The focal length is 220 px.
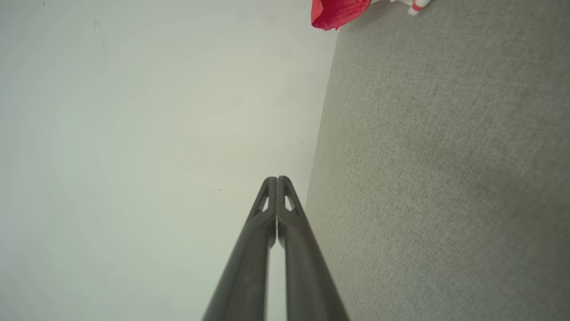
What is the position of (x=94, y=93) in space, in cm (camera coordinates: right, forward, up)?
(-45.3, 50.0, 19.9)

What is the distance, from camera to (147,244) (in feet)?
2.116

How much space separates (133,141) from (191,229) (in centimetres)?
28.4

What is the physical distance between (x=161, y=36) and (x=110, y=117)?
232mm

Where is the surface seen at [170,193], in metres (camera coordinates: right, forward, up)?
(-0.321, 0.604, -0.042)

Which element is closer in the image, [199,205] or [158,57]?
[158,57]

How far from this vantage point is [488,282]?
0.121 metres

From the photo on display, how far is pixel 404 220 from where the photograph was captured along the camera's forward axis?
0.603 feet

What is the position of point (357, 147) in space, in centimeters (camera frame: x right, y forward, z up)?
(8.7, 26.6, 3.7)

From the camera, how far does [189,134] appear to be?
60.7cm

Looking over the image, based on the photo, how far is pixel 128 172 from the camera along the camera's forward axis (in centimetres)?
57.3

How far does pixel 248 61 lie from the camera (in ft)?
1.794

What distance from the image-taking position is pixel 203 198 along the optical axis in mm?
632

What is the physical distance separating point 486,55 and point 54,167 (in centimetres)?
83.3

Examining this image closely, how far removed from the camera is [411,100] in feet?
0.597

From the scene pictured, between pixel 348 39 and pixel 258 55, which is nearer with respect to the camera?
pixel 348 39

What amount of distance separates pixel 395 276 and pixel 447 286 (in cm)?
4.9

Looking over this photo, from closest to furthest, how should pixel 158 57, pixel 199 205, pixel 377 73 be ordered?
pixel 377 73 < pixel 158 57 < pixel 199 205

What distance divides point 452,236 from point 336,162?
0.197 metres

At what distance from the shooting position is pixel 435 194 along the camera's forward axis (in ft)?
0.512

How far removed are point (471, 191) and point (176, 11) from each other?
642mm

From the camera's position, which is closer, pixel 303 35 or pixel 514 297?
pixel 514 297

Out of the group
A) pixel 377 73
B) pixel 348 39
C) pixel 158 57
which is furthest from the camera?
pixel 158 57
